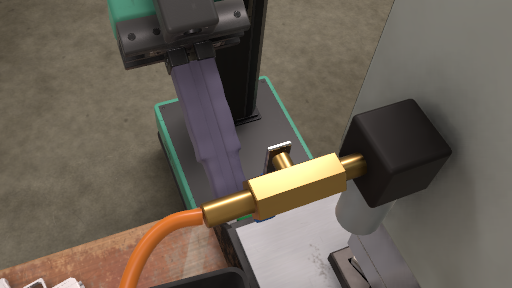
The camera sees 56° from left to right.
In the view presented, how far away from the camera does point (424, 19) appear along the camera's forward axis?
0.256m

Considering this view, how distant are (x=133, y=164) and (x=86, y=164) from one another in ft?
0.522

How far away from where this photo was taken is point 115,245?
2.446 ft

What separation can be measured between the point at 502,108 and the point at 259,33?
1035 millimetres

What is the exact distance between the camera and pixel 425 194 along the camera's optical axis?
300 millimetres

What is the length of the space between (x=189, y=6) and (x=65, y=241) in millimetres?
1390

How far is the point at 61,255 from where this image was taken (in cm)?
73.0

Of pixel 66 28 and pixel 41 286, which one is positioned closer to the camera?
pixel 41 286

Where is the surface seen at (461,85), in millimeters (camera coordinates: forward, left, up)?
(244, -105, 30)

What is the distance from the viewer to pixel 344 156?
0.852 ft

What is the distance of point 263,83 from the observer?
1.601 m

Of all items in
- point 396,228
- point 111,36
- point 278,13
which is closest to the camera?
point 396,228

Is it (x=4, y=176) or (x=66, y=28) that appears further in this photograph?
(x=66, y=28)

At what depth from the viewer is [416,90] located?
0.917ft

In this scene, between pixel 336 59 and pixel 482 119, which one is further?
pixel 336 59

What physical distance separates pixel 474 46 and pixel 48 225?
1526 mm

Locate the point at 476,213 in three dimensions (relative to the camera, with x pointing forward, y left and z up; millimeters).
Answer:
(261, -120, -38)

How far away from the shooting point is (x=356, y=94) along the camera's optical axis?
1931mm

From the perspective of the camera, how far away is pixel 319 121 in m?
1.838

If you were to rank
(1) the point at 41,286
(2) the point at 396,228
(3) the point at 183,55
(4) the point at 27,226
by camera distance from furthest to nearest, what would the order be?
(4) the point at 27,226 → (1) the point at 41,286 → (2) the point at 396,228 → (3) the point at 183,55

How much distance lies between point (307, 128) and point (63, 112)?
0.908m

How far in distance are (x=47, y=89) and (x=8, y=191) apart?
0.444 meters

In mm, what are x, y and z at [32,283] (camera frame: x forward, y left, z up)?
(689, 321, -200)
